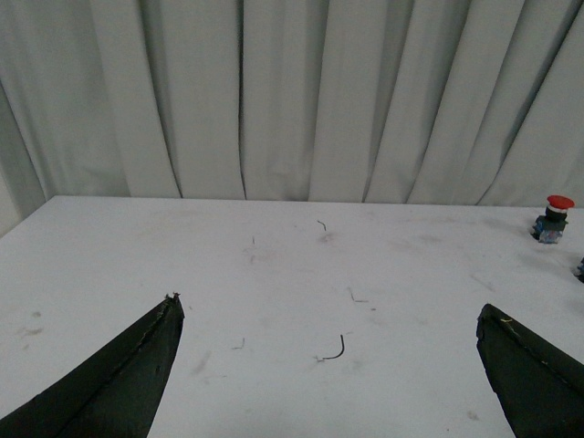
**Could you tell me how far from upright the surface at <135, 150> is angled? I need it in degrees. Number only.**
7

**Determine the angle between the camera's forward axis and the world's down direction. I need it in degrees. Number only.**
60

